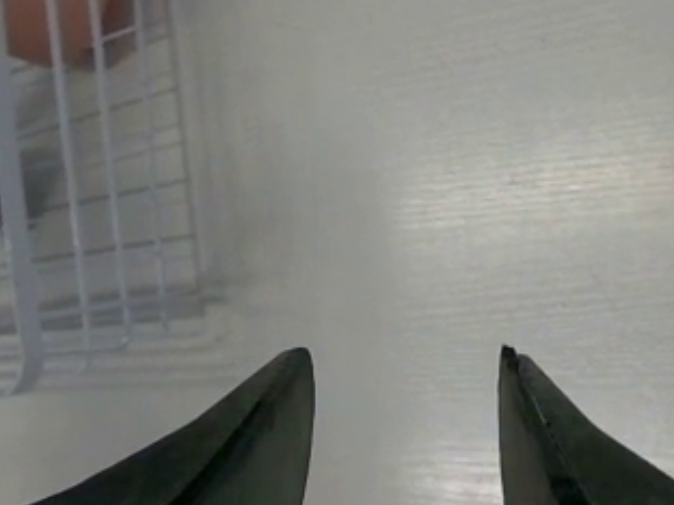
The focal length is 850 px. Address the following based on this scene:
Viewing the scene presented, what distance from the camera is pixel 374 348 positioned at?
40.0cm

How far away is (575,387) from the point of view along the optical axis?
339 millimetres

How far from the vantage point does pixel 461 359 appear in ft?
1.22

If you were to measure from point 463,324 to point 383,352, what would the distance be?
0.04 meters

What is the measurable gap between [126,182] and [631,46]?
0.973 feet

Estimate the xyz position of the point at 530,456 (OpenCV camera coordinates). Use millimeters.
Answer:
(23, 24, 99)

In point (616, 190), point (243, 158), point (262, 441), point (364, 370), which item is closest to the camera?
point (262, 441)

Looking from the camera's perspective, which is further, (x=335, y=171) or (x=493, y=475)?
(x=335, y=171)

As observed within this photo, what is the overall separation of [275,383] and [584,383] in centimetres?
24.0

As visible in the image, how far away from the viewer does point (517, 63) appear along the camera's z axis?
350 mm

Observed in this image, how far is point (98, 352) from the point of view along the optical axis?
51.9 centimetres

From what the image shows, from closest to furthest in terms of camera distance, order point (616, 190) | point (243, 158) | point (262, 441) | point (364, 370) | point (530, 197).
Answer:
point (262, 441) → point (616, 190) → point (530, 197) → point (364, 370) → point (243, 158)

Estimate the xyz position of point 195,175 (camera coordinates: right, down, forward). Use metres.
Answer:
(-0.075, -0.041, 0.466)

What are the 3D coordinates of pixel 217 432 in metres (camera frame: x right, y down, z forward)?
(-0.015, 0.022, 0.107)

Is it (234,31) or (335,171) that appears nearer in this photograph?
(335,171)

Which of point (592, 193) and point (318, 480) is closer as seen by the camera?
point (592, 193)

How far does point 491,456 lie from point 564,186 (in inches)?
4.78

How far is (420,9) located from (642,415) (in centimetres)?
19.9

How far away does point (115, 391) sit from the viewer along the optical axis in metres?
0.51

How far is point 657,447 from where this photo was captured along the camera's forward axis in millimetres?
319

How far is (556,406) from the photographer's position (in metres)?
0.11

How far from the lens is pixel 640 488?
0.08 meters

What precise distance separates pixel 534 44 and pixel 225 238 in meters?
0.19
